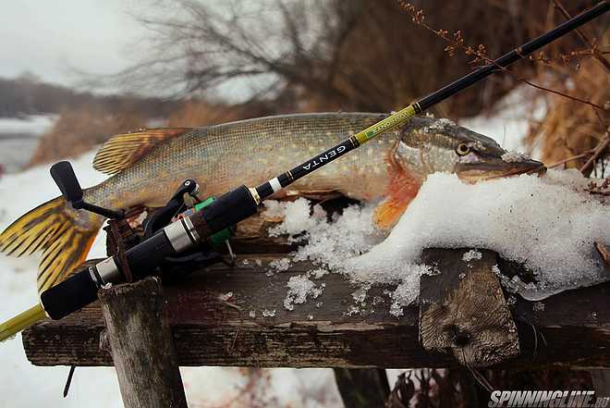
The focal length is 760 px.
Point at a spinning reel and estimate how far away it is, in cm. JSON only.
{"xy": [151, 226], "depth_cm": 53.2}
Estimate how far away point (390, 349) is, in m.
0.481
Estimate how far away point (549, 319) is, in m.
0.466
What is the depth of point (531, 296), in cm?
48.1
